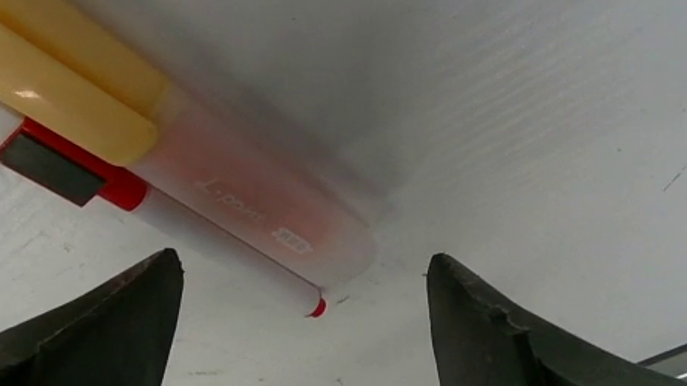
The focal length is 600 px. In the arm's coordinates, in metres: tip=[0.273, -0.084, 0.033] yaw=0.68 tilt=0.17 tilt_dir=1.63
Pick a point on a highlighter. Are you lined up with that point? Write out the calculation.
Highlighter: at (5, 34)
Where the gripper would land: (298, 215)
Offset right in the image: about -0.054 m
Offset up in the image: about 0.063 m
Image right, in the arm's axes = (cos(yaw), sin(yaw)) = (cos(0.68), sin(0.68)) = (0.778, 0.629)
Image up, in the arm's axes = (-sin(yaw), cos(yaw)) = (-0.629, 0.778)
Move = offset right * image right + offset up * image up = -0.054 * (0.778, 0.629) + 0.063 * (-0.629, 0.778) = (-0.082, 0.015) m
New position = tip + move = (0.273, -0.084) + (-0.082, 0.015) = (0.191, -0.069) m
Length of the move = sqrt((-0.082)^2 + 0.015^2) = 0.083 m
Lined up (within 0.02 m)? 0.083 >= 0.02, so no
